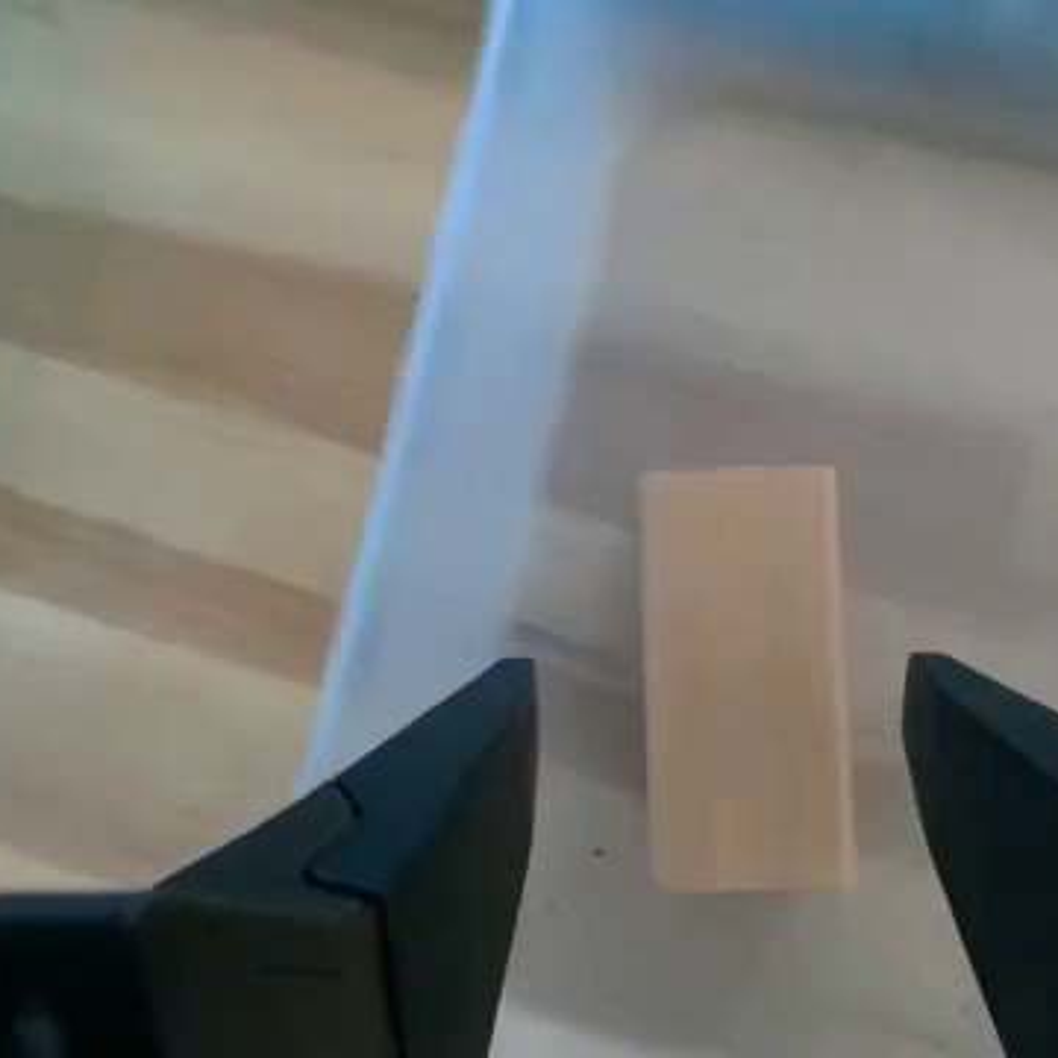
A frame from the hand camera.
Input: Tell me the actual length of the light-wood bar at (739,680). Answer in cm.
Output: Around 6.3 cm long.
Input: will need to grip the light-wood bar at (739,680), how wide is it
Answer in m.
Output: 0.030 m wide.
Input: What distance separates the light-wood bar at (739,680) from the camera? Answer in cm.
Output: Somewhere near 14.4 cm.
